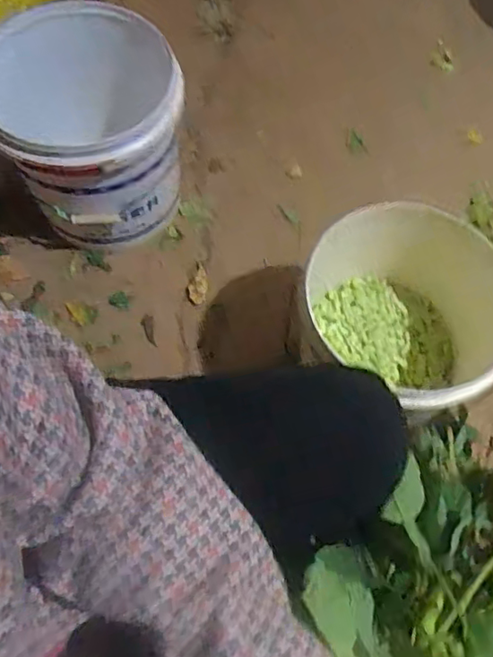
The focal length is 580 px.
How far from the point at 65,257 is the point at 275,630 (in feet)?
2.336

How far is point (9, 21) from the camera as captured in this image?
2.549 ft

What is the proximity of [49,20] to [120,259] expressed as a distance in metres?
0.334

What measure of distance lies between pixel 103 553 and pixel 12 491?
0.292ft

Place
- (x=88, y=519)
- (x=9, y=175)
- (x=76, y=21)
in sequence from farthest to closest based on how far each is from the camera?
(x=9, y=175), (x=76, y=21), (x=88, y=519)

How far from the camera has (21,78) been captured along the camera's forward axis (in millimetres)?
825

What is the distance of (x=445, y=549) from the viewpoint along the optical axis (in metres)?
0.449

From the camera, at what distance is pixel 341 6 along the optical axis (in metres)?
1.150

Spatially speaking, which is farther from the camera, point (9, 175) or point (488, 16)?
point (488, 16)

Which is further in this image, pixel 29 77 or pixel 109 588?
pixel 29 77

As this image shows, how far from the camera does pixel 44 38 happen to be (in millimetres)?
789

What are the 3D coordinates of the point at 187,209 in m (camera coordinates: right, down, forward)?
(-0.094, -0.193, 0.944)

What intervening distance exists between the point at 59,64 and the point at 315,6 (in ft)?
1.892

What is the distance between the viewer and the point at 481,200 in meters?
0.941

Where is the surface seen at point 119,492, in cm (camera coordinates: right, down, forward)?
(-7.4, 9.6, 34.3)

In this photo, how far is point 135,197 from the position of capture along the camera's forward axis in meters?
0.803

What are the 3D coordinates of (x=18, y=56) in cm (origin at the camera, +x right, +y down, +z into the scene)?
(-30.8, -36.8, 80.4)

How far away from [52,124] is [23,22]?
0.463 ft

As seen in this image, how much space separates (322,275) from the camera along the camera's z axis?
784 mm

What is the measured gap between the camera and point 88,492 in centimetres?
33.4

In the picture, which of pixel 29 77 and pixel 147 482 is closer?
pixel 147 482

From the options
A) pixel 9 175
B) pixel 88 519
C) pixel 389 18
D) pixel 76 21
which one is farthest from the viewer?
pixel 389 18

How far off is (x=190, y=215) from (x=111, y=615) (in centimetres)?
68.1
